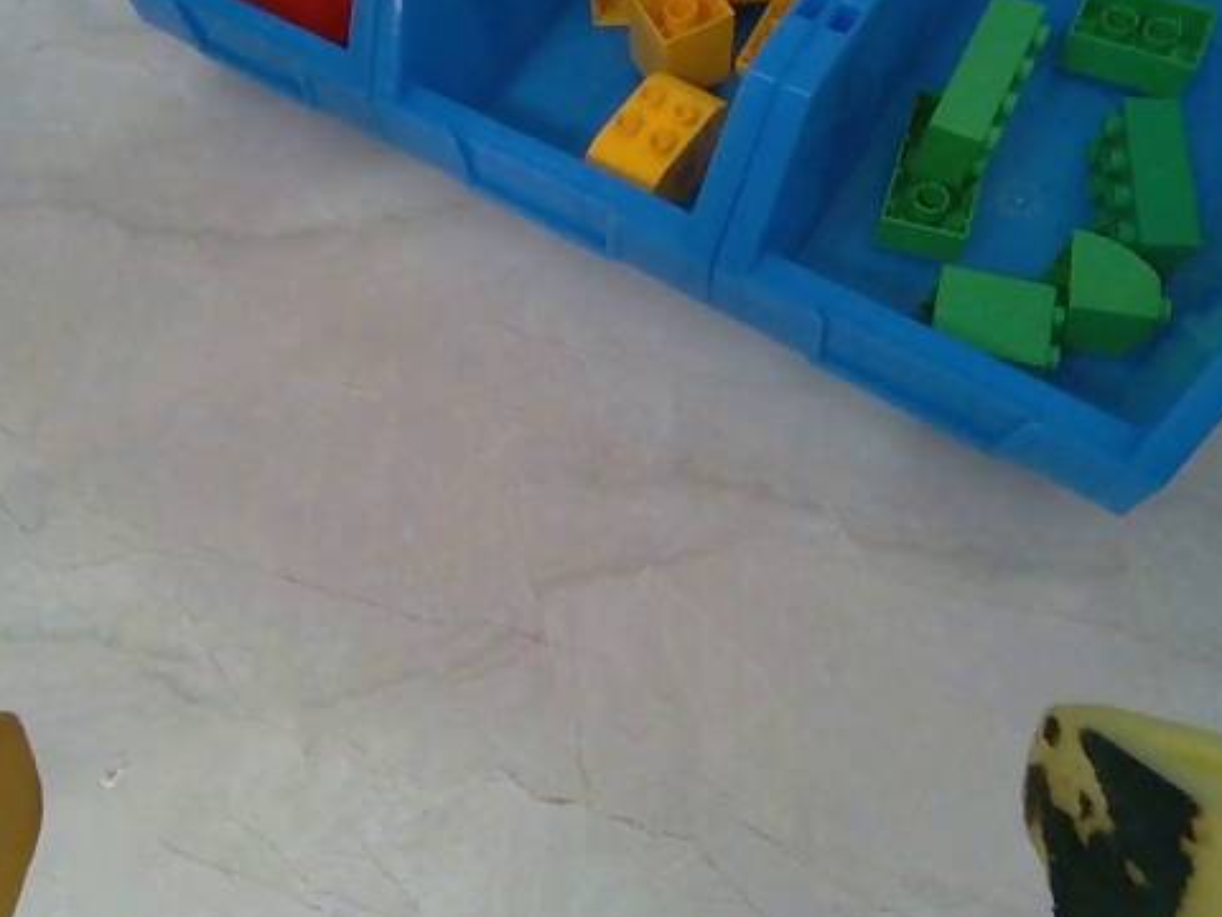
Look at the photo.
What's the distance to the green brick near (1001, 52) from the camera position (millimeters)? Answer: 356 mm
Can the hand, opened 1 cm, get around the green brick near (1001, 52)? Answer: No
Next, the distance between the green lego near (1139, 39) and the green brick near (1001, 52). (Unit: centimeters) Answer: 9.0 cm
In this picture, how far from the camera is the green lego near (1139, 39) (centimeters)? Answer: 39.9 cm
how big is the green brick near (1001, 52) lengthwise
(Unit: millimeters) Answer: 71 mm
